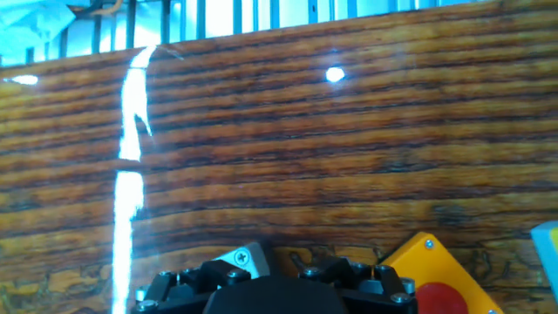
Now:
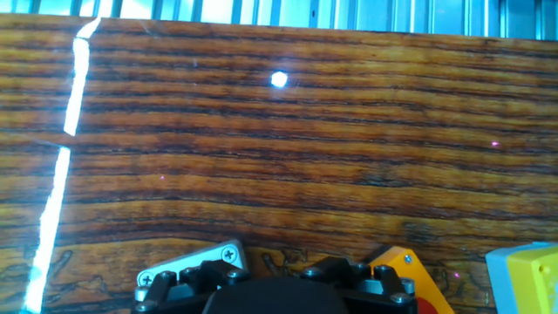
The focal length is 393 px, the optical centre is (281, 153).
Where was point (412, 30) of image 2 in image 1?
[418, 5]
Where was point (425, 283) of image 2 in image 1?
[451, 270]
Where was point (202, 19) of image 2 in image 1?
[207, 35]
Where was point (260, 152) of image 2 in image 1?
[275, 154]
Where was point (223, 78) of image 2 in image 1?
[232, 88]
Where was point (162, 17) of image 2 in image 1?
[170, 39]
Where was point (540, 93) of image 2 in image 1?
out of view
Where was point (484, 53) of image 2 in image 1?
[500, 16]
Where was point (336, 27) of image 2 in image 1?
[336, 18]
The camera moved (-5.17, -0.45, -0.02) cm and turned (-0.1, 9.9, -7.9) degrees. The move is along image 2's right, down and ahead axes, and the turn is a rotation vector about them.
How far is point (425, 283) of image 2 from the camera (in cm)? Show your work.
In image 1: (451, 270)
Lens distortion: small
With the camera's turn undone = (451, 270) rotated by (0.1, -9.9, 7.9) degrees = (359, 280)
Parallax in x = 359 - 425 = -66 px
Pixels from centre = 359 - 281 = 78 px
Depth = (focal length × move right - pixels from centre × move ahead) / parallax = (393 × (-5.17) - 78 × (-0.02)) / (-66) = (-2031.81 - (-1.56)) / (-66) = -2030.25 / (-66) = 30.8 cm
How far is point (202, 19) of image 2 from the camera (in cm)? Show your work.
In image 1: (207, 35)
Lens distortion: small
With the camera's turn undone = (207, 35) rotated by (0.1, -9.9, 7.9) degrees = (152, 15)
Parallax in x = 152 - 202 = -50 px
Pixels from centre = 152 - 281 = -129 px
Depth = (focal length × move right - pixels from centre × move ahead) / parallax = (393 × (-5.17) - (-129) × (-0.02)) / (-50) = (-2031.81 - 2.58) / (-50) = -2034.39 / (-50) = 40.7 cm
